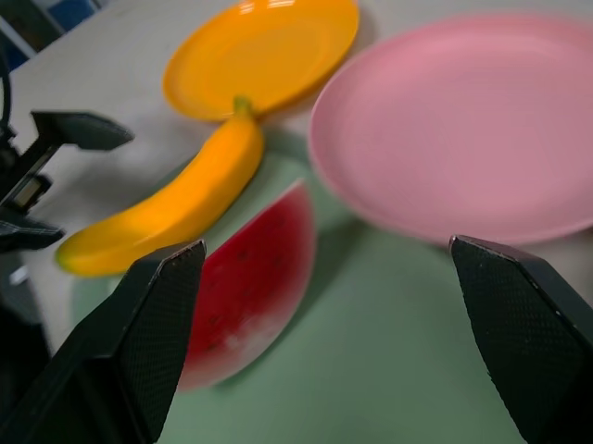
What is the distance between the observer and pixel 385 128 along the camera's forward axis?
255mm

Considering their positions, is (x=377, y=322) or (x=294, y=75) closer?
(x=377, y=322)

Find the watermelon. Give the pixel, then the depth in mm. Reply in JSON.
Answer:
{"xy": [250, 288], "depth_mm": 185}

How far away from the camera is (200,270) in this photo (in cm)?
9.9

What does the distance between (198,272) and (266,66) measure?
0.988ft

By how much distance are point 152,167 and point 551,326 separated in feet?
1.039

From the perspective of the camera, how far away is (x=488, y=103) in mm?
239

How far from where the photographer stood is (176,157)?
0.320m

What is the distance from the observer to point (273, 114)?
30.4cm

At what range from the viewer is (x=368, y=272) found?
0.675ft

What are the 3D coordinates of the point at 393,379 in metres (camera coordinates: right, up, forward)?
(0.048, -0.075, 0.172)

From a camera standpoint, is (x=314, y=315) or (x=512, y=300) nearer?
(x=512, y=300)

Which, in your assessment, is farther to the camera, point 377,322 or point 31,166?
point 31,166

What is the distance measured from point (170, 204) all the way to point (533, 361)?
0.693 ft

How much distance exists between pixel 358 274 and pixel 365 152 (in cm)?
8.8

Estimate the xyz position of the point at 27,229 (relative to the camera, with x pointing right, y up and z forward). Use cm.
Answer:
(-13.9, -0.4, 19.1)

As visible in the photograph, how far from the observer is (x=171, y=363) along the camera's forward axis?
7.6 cm

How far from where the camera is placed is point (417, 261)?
0.654 ft
